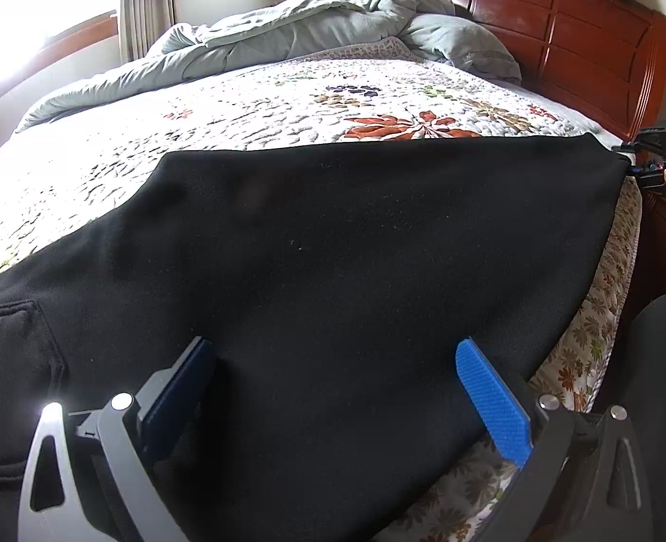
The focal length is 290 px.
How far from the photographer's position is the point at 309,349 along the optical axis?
110 millimetres

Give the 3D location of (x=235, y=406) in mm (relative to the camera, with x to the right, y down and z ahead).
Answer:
(-35, 49, 94)

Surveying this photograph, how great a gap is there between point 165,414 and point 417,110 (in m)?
0.378

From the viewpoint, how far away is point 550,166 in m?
0.220

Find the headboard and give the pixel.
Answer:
[573, 34]

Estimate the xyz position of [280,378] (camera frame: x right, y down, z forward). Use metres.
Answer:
(-0.020, 0.040, 0.102)

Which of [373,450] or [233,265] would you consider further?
[233,265]

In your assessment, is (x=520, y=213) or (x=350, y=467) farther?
(x=520, y=213)

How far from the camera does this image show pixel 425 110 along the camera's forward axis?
31.4cm

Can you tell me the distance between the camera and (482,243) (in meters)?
0.149

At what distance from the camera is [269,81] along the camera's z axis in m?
0.489

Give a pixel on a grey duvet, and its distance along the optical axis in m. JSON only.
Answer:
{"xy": [309, 27], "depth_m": 0.629}

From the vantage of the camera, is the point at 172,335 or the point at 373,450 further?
the point at 172,335

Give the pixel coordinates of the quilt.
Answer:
[239,103]

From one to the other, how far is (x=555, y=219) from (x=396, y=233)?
13.3 cm

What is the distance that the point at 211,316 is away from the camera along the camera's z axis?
0.117 meters

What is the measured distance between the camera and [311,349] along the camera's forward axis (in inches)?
4.32

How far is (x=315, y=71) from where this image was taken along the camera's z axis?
52.0cm

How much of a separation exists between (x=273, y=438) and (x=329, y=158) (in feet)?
0.533

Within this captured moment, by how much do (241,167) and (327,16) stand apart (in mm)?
809

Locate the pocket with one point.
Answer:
(0, 333)

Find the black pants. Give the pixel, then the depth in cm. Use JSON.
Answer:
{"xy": [335, 244], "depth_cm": 14.5}
